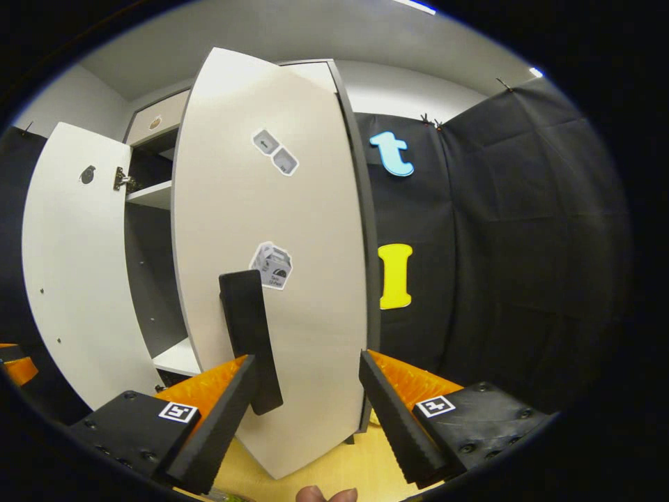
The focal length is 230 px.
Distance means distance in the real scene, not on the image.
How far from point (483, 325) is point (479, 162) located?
872mm

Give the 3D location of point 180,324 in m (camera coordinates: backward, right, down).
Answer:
(-0.508, -0.442, 0.247)

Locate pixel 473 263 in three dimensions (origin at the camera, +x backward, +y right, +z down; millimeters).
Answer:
(-965, 702, 63)

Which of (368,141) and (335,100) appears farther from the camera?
(368,141)

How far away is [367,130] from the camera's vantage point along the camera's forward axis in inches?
40.73

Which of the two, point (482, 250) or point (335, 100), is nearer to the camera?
point (335, 100)

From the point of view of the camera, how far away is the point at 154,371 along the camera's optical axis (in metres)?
0.323

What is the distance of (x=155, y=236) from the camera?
44.3cm

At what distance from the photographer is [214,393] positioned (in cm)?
7.9

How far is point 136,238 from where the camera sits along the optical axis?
0.366 m

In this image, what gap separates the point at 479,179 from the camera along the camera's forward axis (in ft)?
2.848

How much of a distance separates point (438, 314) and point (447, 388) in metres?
1.166

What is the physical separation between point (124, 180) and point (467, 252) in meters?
1.342

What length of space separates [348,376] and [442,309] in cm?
95.2

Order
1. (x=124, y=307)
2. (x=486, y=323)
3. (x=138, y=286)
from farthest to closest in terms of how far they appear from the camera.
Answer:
1. (x=486, y=323)
2. (x=138, y=286)
3. (x=124, y=307)

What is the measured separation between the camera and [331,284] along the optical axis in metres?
0.310

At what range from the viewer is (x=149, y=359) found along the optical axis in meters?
0.322
